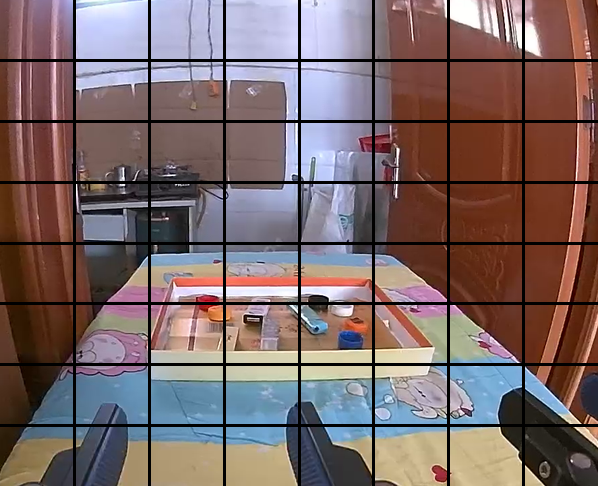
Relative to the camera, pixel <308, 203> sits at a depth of 8.1 feet.
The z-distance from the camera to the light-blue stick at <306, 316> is 1.7 feet.
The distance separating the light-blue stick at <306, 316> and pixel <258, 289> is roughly 0.4 feet.
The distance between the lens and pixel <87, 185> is 7.2 feet.
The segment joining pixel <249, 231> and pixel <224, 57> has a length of 3.5 feet.
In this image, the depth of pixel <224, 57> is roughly 7.5 feet.
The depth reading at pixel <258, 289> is 2.0 feet.
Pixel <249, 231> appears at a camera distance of 8.1 feet.
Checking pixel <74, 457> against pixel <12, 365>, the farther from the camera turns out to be pixel <12, 365>.
